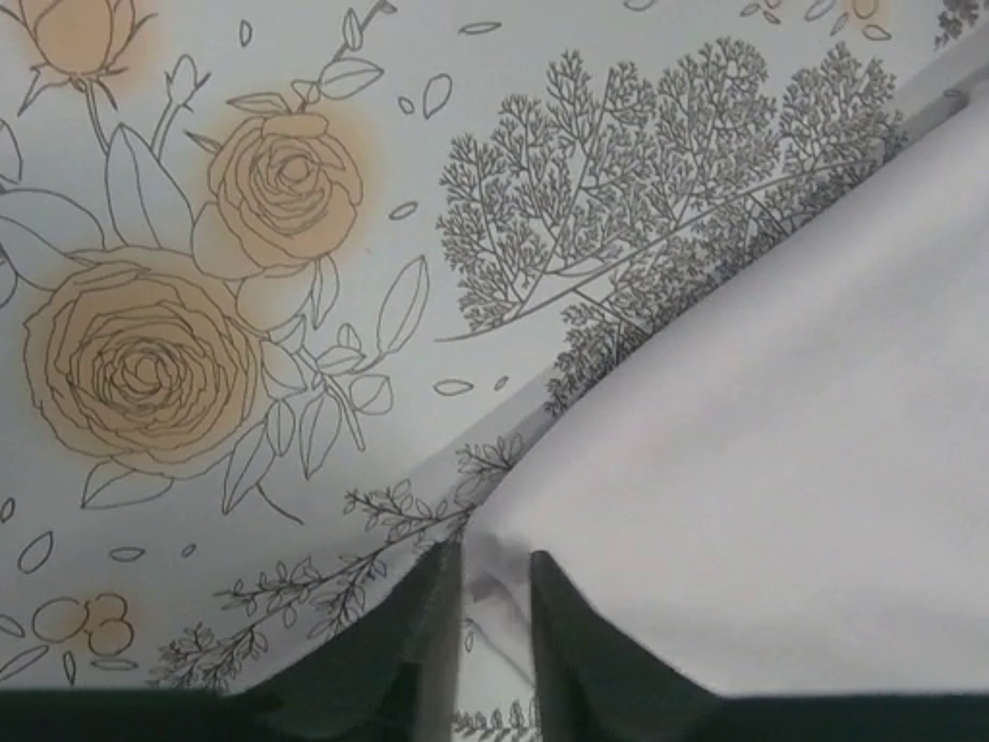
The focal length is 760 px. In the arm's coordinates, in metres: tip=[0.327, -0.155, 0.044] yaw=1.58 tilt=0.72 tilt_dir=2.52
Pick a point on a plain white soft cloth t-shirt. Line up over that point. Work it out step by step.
Plain white soft cloth t-shirt: at (852, 482)
Where the gripper would land: (439, 519)
Gap right in the image ≈ 0.106 m
Gap up in the image ≈ 0.000 m
Image right, in the arm's axes = (cos(yaw), sin(yaw)) = (cos(1.58), sin(1.58)) = (-0.009, 1.000)
Image up, in the arm's axes = (-sin(yaw), cos(yaw)) = (-1.000, -0.009)
Move = gap right · image right + gap up · image up = 0.106 · (-0.009, 1.000) + 0.000 · (-1.000, -0.009) = (-0.001, 0.106) m
New position = tip + move = (0.327, -0.155) + (-0.001, 0.106) = (0.326, -0.049) m
Length of the move = √((-0.001)² + 0.106²) = 0.106 m
Lined up already (within 0.02 m)? 0.106 ≥ 0.02, so no
